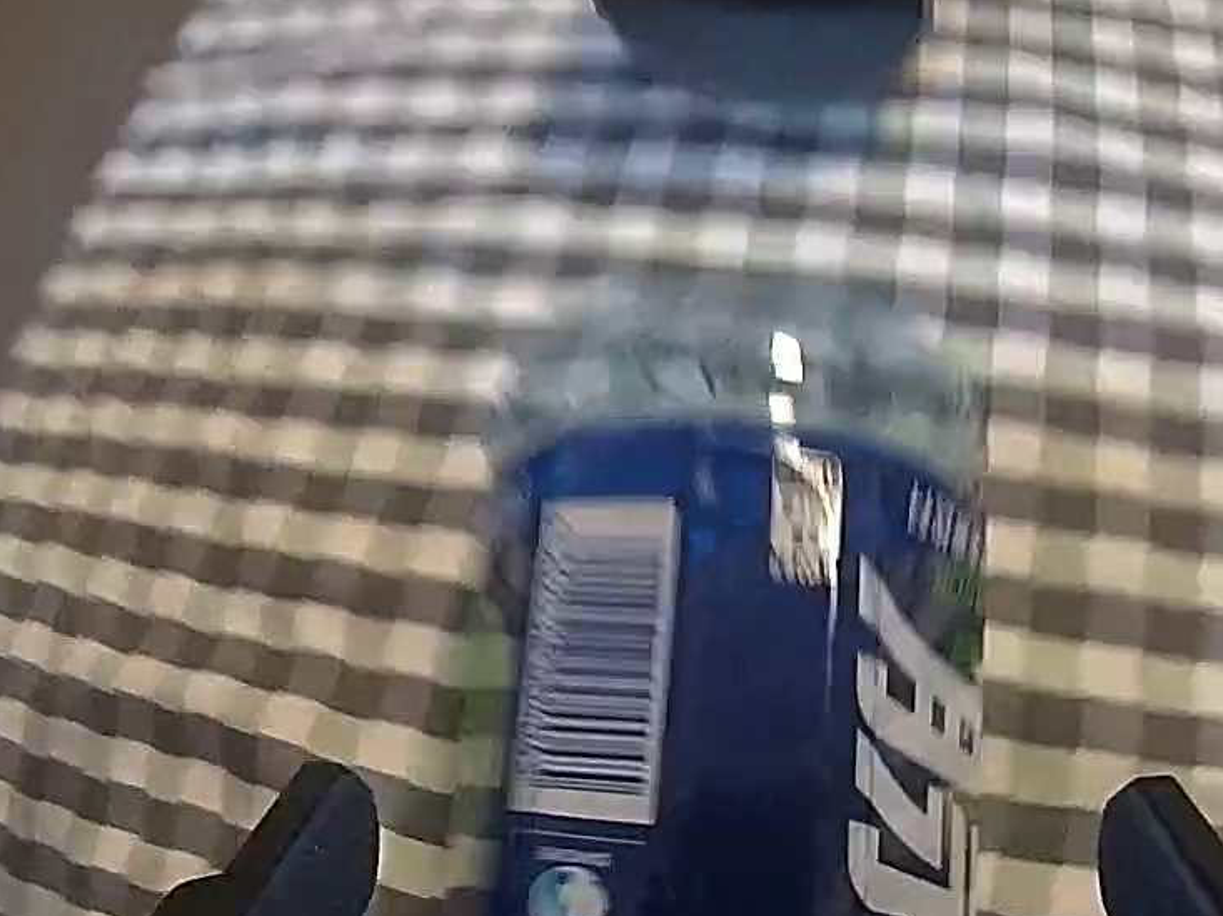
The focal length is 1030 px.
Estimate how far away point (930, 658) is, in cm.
11.4
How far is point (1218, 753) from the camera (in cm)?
15.4
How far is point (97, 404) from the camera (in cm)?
21.6
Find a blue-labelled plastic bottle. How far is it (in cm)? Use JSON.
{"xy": [734, 796], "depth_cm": 10.0}
